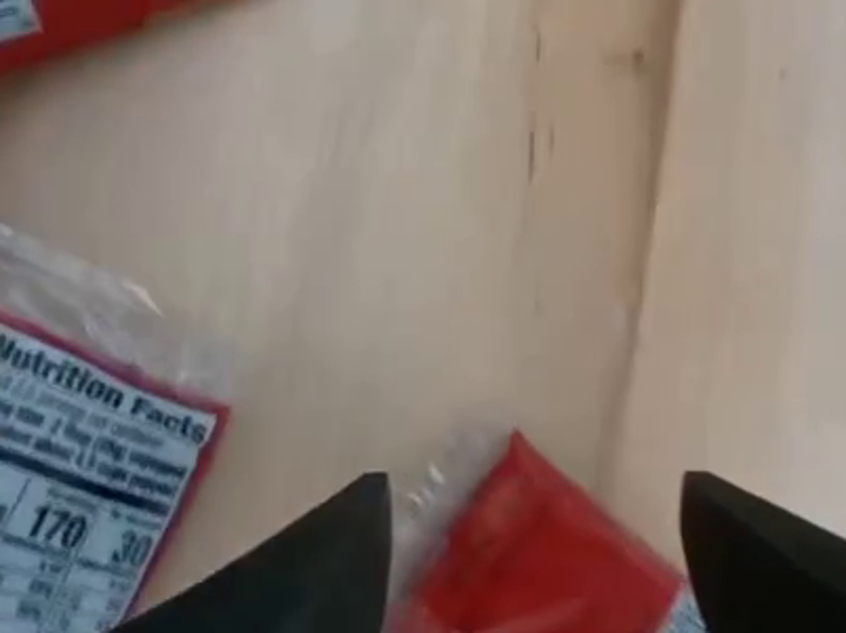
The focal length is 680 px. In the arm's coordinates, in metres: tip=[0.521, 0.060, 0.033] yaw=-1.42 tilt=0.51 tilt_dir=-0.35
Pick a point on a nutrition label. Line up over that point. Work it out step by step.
Nutrition label: pixel (43, 482)
Where the gripper would land: (486, 481)
Error right in the picture ≈ -0.081 m
Error up in the picture ≈ 0.002 m
Picture right, in the arm's axes = (cos(yaw), sin(yaw)) = (cos(-1.42), sin(-1.42)) = (0.150, -0.989)
Picture up, in the arm's axes = (-sin(yaw), cos(yaw)) = (0.989, 0.150)
Move = error right × picture right + error up × picture up = -0.081 × (0.150, -0.989) + 0.002 × (0.989, 0.150) = (-0.010, 0.080) m
Goal = tip + move = (0.521, 0.060) + (-0.010, 0.080) = (0.511, 0.140) m
Distance to move = √((-0.010)² + 0.080²) = 0.081 m
Lined up before the move (within 0.02 m)? 0.081 ≥ 0.02, so no
